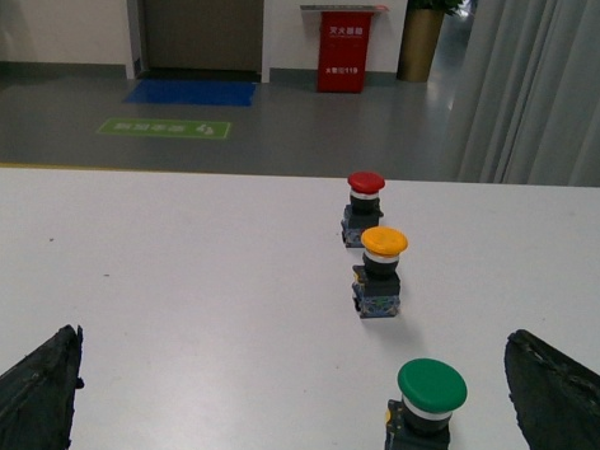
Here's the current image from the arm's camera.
Is the width of the green-capped button seen at (432, 385) over 16 mm? Write 1 for yes and 0 for no. 1
Relative to the yellow button seen at (384, 242), is the green-capped button seen at (432, 385) farther from or closer to the camera? closer
If the robot picked up the red-capped button seen at (364, 182) and carried it to the green-capped button seen at (432, 385), would that object end up farther from the camera or closer to it than where it started? closer
